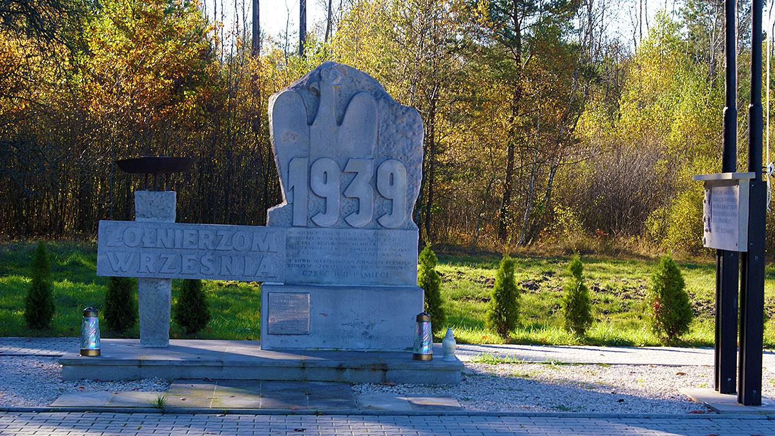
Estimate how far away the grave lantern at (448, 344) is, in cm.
818.0
